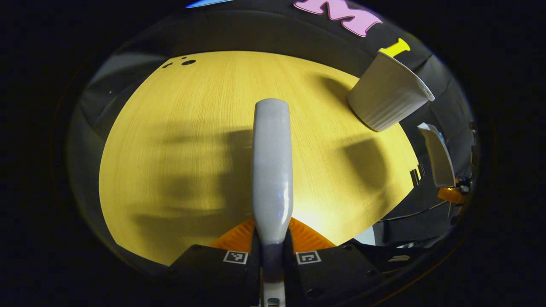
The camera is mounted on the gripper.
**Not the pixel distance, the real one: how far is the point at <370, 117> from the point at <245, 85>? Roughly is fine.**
Around 359mm

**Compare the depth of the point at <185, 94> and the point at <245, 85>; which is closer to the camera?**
The point at <185, 94>

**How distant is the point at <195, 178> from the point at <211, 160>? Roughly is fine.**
Around 43mm

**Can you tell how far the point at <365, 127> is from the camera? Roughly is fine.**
Around 340mm

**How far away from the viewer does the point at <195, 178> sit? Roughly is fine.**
Around 181mm

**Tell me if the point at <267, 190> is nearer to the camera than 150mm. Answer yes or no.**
Yes

